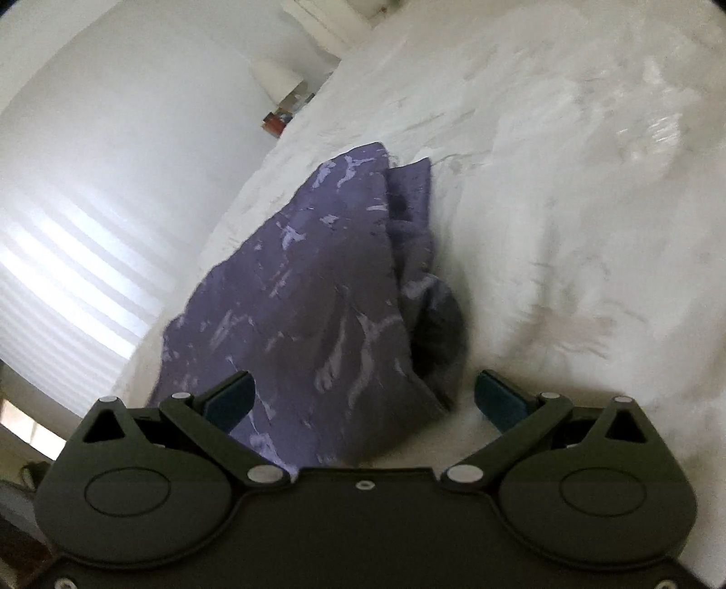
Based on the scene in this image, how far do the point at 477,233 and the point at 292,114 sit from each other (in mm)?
1611

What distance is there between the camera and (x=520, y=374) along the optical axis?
0.128 m

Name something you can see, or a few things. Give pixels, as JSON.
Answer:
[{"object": "bright window blind", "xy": [68, 271]}]

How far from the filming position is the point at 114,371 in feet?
4.255

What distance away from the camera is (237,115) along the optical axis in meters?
1.447

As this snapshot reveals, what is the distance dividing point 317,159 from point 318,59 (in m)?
1.188

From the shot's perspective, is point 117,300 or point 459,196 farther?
point 117,300

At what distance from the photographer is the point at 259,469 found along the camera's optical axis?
5.9cm

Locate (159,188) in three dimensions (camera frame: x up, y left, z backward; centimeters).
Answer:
(53.4, 96.8, -128.3)

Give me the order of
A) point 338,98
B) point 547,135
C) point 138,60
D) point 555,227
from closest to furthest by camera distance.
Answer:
point 555,227 < point 547,135 < point 338,98 < point 138,60

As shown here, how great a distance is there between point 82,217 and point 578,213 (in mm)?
1701

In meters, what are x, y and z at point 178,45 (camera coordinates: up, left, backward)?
(1.334, 0.985, -1.151)

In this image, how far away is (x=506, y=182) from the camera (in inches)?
7.74

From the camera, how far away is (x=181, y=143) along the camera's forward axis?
4.300 ft

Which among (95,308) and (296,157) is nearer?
(296,157)

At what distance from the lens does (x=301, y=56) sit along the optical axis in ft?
4.300

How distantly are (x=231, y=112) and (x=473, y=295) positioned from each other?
1.765m

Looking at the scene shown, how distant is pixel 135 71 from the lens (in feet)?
3.463
